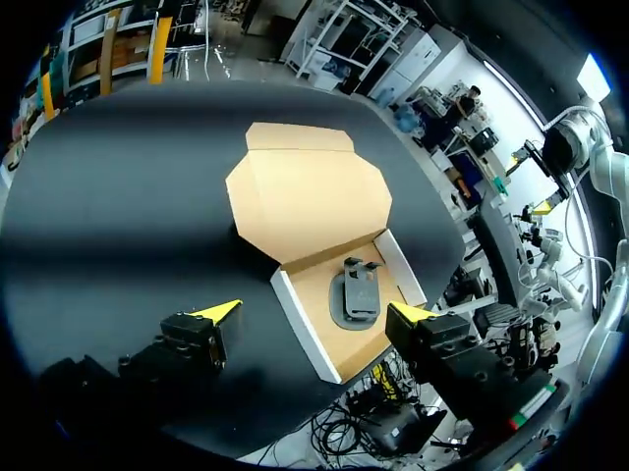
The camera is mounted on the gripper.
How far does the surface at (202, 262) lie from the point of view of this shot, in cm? 20.6 cm
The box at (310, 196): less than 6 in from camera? no
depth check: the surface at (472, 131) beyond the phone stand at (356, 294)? yes
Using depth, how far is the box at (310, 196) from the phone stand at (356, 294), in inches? 5.4 in
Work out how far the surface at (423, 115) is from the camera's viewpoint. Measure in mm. 3484 mm
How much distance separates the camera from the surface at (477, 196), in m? 3.222 m
